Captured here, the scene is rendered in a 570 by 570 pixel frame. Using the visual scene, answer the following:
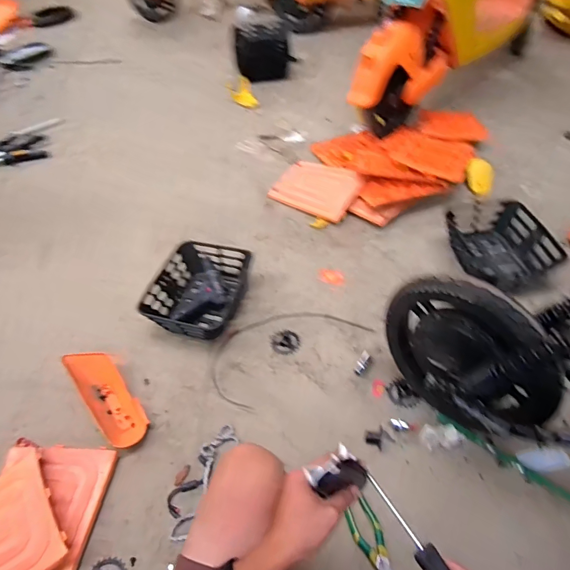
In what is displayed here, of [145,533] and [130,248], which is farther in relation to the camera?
[130,248]

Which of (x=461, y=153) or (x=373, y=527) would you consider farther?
(x=461, y=153)

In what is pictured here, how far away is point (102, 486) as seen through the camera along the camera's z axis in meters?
0.91

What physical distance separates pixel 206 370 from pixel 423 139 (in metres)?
1.30

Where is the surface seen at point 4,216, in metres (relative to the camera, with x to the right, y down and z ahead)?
(-1.172, -0.279, 1.698)

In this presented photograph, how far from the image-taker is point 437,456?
90.3 cm

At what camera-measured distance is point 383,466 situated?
3.003 ft

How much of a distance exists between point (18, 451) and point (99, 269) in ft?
2.14

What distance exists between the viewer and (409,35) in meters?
1.55

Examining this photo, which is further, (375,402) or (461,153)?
(461,153)

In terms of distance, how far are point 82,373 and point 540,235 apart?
144.2 cm

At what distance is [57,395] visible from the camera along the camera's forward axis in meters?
1.08

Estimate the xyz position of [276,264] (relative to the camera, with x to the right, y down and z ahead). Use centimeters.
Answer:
(-2.8, -6.7, 143.4)

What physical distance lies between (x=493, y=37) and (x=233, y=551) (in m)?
2.59

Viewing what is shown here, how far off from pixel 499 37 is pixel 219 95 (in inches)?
59.23

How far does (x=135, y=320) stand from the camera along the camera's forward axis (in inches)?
48.87

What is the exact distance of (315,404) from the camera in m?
1.03

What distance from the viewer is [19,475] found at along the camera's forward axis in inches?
35.19

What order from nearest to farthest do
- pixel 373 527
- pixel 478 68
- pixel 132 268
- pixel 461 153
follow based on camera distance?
pixel 373 527, pixel 132 268, pixel 461 153, pixel 478 68

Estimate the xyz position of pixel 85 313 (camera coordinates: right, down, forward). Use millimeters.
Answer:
(-632, 93, 1260)

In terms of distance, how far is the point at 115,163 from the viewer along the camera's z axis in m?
1.96

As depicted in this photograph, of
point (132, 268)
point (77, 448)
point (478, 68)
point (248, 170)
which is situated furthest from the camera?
point (478, 68)

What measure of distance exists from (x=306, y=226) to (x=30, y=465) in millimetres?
1108
